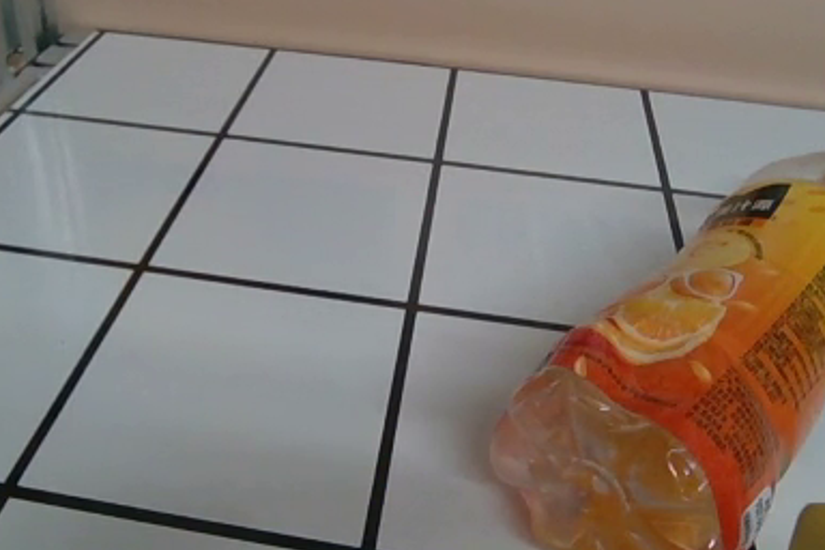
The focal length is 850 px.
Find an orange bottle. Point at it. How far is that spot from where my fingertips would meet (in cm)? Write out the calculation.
Where the fingertips would meet: pixel (367, 544), depth ≈ 9.4 cm
Orange bottle: pixel (725, 370), depth ≈ 19.3 cm
Ahead = object depth - fingertip depth = 19.3 - 9.4 = 9.9 cm
Right of the fingertips ≈ 8.3 cm
Down from the fingertips ≈ -0.3 cm
Straight-line distance = √(ahead² + right² + down²) = √(9.9² + 8.3² + (-0.3)²) = 12.9 cm
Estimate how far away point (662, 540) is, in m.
0.187
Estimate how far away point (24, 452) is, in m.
0.241
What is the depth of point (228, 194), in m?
0.353
